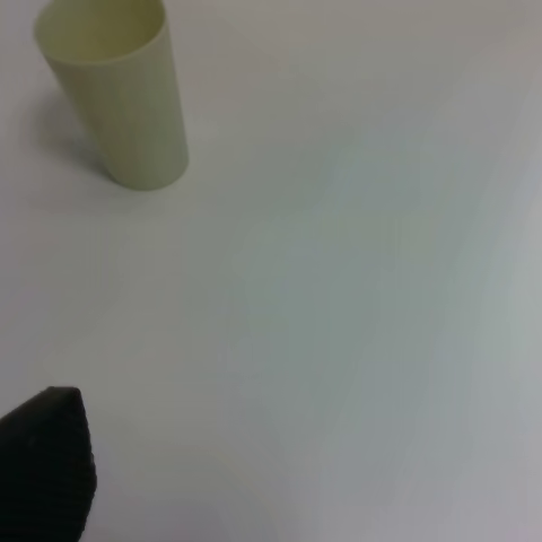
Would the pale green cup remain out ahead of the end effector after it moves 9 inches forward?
Yes
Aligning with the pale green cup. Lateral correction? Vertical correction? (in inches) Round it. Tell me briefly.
The move is 5 inches left and 1 inch up.
